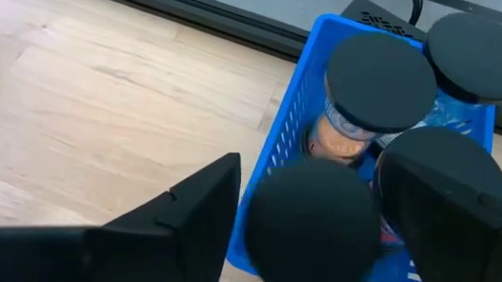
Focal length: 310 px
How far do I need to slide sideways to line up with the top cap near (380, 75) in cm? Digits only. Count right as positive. +2.8
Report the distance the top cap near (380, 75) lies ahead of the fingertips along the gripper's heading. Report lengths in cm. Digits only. 2.0
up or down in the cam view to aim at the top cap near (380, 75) up
